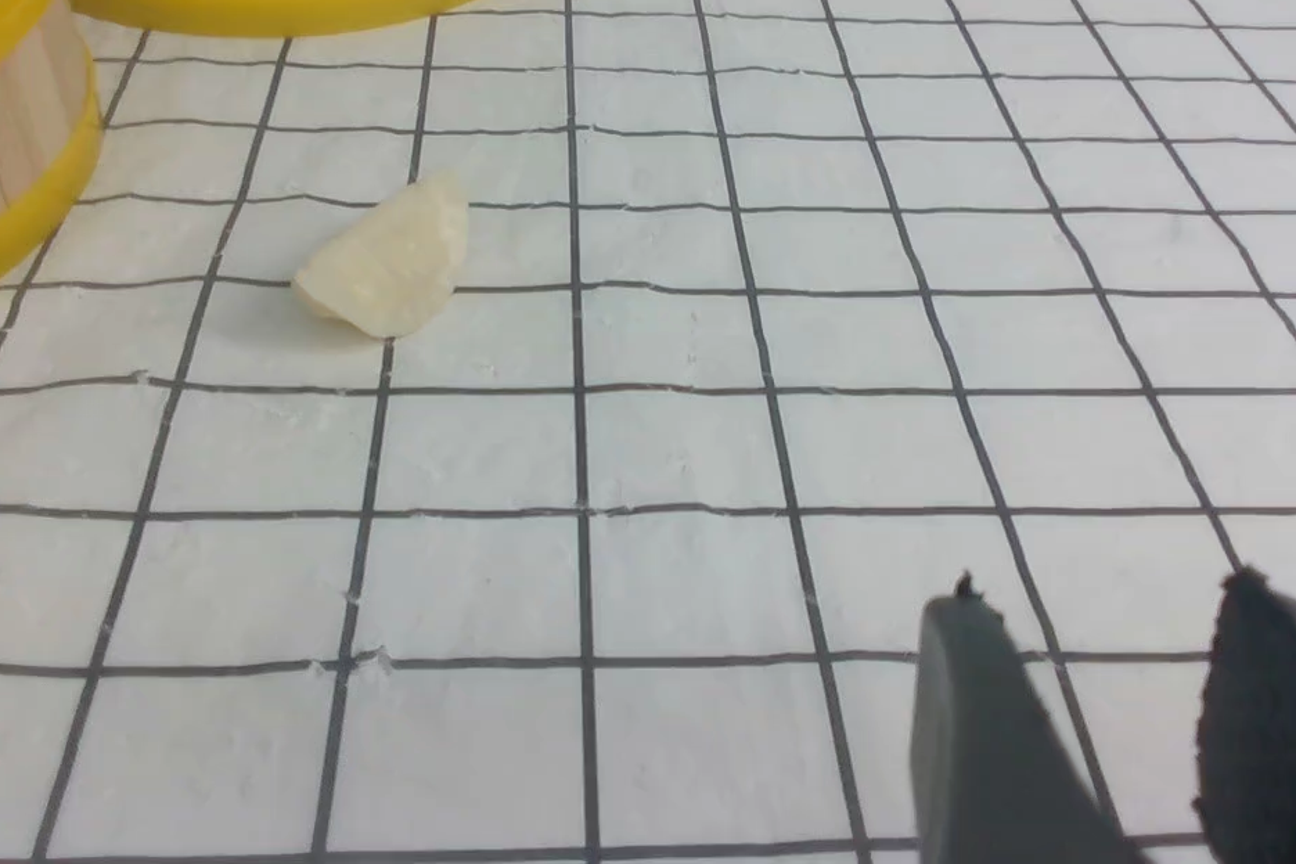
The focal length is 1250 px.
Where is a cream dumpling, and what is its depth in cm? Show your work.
Location: (388, 261)
Edge pixels: (362, 216), (434, 315)
Span in the image = √((434 − 362)² + (315 − 216)²) = 122 px
Real span ≈ 3.1 cm
Distance = focal length × real span / span in the image = 1250 × 3.1 / 122 = 31.8 cm
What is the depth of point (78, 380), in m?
0.31
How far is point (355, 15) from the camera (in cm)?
43.2
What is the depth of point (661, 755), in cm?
23.8
